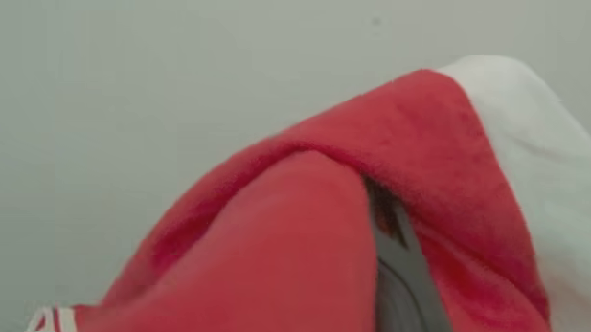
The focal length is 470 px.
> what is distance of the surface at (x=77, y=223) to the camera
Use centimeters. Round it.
53 cm
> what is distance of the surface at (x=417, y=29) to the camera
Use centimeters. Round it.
60 cm
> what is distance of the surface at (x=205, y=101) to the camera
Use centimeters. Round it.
53 cm
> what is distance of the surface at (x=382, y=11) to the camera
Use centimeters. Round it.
57 cm
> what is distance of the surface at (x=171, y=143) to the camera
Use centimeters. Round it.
53 cm
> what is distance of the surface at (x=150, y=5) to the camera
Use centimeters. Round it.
47 cm
